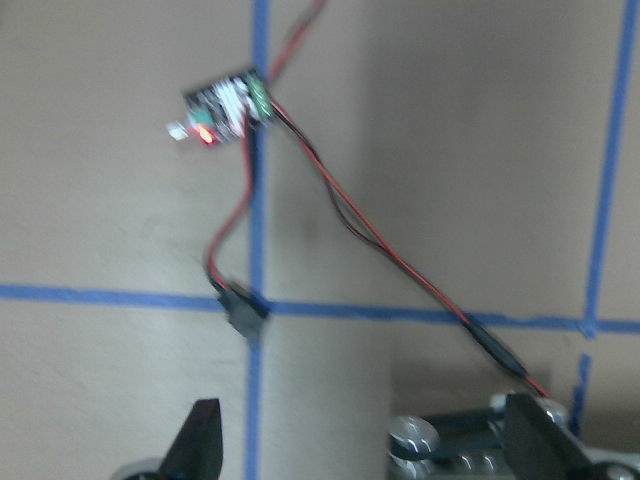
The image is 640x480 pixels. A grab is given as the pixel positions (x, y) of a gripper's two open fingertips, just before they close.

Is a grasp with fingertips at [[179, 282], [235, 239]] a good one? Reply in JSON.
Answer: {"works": false, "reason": "misses"}

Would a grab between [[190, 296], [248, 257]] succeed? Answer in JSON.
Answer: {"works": false, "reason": "slips"}

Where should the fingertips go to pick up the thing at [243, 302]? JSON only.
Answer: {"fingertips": [[218, 327], [263, 288]]}

